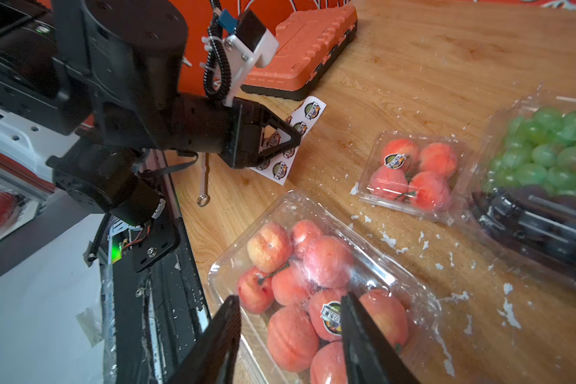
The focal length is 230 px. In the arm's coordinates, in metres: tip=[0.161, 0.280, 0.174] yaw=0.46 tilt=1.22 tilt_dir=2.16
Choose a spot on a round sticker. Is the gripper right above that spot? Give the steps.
Round sticker: pixel (331, 313)
Going straight down, the gripper lands at: (339, 348)
Error right in the picture ≈ -0.001 m
Error up in the picture ≈ 0.018 m
Picture right, in the arm's axes = (cos(yaw), sin(yaw)) = (cos(0.46), sin(0.46)) = (0.896, 0.444)
Picture up, in the arm's axes = (-sin(yaw), cos(yaw)) = (-0.444, 0.896)
Move = error right · picture right + error up · picture up = -0.001 · (0.896, 0.444) + 0.018 · (-0.444, 0.896) = (-0.009, 0.016) m
Target = tip + move = (0.161, 0.280) + (-0.009, 0.016) = (0.152, 0.296) m
Distance to move = √((-0.009)² + 0.016²) = 0.018 m
Lined up (within 0.02 m)? 0.018 < 0.02, so yes
